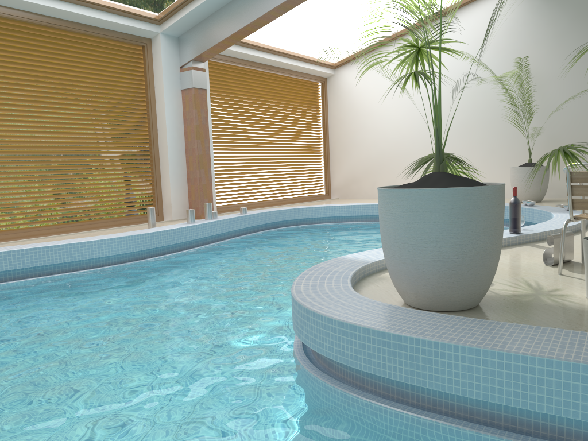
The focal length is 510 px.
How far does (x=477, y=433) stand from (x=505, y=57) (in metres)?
9.84

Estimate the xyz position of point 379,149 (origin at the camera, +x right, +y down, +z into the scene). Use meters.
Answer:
(2.01, -1.67, 12.00)

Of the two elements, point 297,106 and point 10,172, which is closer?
point 10,172

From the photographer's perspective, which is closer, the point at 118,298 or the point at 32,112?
the point at 118,298

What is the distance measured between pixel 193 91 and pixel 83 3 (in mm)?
2049

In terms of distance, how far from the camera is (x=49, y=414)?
223cm

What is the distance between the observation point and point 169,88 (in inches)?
330

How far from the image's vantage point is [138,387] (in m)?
2.48

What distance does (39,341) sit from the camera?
3.25 meters

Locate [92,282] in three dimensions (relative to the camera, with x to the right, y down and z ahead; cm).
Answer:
(-200, 61, 505)

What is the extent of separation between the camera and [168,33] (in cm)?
829

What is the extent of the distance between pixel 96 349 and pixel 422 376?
1.98 meters

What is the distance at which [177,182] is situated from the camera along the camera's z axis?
28.1 ft

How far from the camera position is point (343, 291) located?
2.82 metres

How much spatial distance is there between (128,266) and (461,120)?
7814 millimetres

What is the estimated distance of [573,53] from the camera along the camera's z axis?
946 centimetres

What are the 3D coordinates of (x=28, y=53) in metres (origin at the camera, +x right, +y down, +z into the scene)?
(-3.63, -2.29, 6.98)

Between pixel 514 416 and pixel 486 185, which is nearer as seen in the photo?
pixel 514 416

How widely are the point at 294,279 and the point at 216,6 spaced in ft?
16.5

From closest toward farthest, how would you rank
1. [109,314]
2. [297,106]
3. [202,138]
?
1. [109,314]
2. [202,138]
3. [297,106]

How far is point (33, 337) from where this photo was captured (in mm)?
3348

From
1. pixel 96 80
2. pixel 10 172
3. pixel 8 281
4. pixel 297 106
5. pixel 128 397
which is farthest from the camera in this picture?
pixel 297 106

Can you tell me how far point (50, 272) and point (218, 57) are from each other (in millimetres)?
5588
